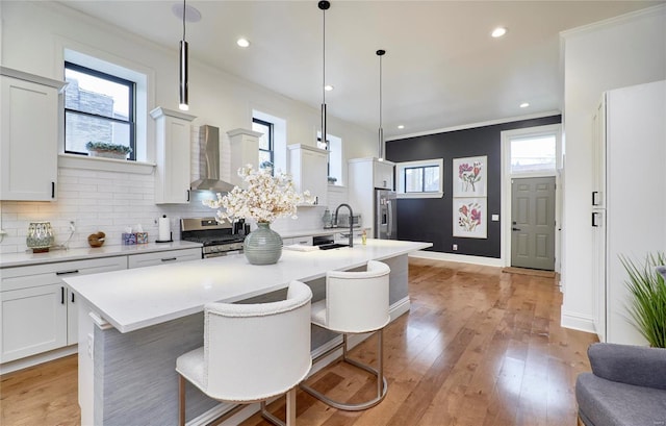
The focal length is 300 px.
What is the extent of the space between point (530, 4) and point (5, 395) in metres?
5.16

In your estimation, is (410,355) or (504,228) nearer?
(410,355)

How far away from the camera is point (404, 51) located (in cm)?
356

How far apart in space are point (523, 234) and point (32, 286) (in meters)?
7.24

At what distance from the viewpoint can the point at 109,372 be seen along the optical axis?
1271mm

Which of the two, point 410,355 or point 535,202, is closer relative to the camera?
point 410,355

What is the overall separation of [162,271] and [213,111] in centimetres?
292

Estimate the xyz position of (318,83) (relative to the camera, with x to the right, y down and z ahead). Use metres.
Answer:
(-0.21, -1.97, 4.54)

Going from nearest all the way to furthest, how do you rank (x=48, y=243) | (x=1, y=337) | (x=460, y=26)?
(x=1, y=337) → (x=48, y=243) → (x=460, y=26)

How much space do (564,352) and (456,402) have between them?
1.42 meters

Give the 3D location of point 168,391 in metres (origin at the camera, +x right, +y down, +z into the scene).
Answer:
(-0.82, 0.88, 1.48)

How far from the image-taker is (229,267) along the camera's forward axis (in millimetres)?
1963

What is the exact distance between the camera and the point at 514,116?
5934 millimetres

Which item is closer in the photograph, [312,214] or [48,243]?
[48,243]

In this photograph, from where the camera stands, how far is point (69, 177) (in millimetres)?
2893

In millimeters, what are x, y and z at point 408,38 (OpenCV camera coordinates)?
(836, -1938, 3291)

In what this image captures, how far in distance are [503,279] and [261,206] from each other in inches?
195

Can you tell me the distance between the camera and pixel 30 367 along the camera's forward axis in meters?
2.36

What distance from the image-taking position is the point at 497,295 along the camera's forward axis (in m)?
4.34

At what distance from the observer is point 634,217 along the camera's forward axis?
233 cm

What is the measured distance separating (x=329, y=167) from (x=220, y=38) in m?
3.43

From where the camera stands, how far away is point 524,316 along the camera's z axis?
3512 millimetres

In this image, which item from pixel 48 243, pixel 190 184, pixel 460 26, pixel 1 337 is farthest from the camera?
pixel 190 184
